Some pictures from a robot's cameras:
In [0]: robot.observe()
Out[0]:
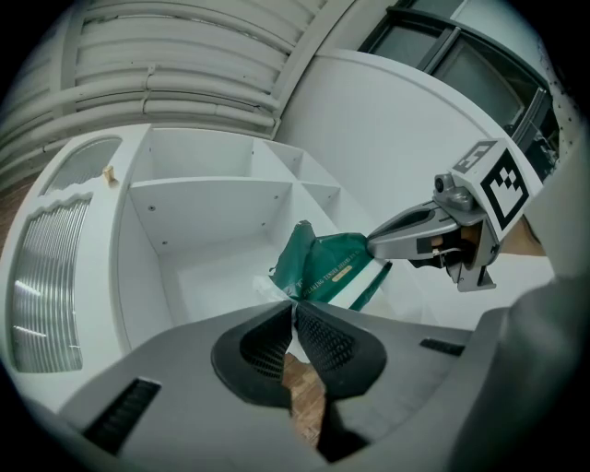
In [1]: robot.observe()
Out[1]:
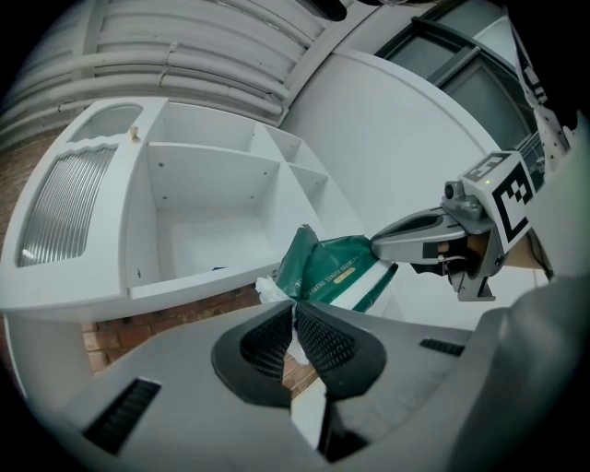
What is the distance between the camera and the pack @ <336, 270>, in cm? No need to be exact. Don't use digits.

fourteen centimetres

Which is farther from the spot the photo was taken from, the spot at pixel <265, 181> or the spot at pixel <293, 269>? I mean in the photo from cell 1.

the spot at pixel <265, 181>

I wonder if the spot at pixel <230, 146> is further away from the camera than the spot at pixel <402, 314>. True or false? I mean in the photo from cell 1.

true

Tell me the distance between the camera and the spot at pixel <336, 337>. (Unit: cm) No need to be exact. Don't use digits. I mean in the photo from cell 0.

seven centimetres

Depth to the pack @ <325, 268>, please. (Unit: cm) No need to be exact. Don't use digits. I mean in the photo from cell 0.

fourteen centimetres

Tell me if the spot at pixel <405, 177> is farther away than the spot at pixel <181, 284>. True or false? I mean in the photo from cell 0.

true

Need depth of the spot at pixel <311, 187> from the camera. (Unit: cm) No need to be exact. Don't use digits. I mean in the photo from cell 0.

forty-six centimetres

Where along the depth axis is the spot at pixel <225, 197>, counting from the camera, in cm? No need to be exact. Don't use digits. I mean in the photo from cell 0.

thirty centimetres

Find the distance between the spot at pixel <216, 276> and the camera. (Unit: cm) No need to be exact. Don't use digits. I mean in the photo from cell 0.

thirty-six centimetres

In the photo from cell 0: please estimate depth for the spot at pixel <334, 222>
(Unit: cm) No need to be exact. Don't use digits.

sixty-three centimetres

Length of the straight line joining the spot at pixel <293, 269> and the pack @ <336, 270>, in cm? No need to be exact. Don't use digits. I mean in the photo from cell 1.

five centimetres

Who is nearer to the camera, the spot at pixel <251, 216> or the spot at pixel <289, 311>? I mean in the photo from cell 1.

the spot at pixel <289, 311>

